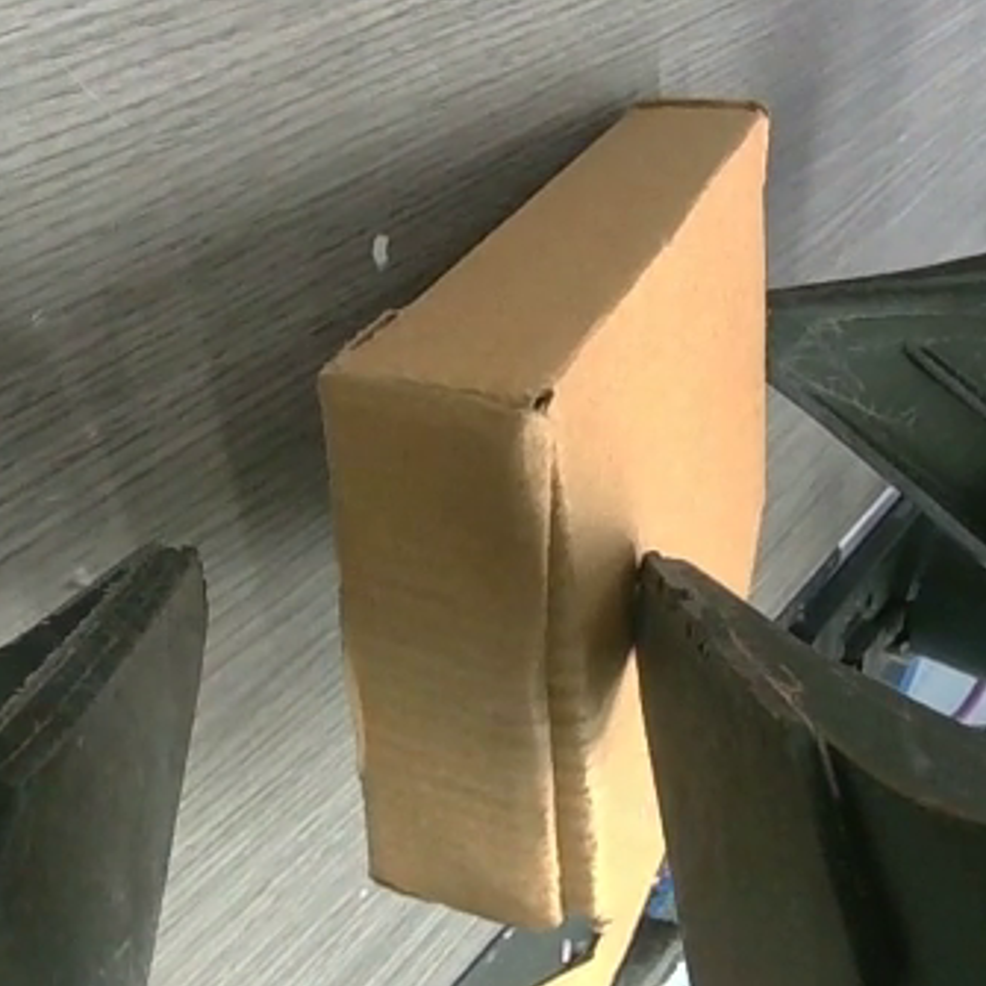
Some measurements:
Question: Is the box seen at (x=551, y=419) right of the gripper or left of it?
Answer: Right

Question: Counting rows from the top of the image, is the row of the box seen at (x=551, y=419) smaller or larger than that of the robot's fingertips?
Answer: Smaller

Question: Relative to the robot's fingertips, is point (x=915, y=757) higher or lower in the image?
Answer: Lower

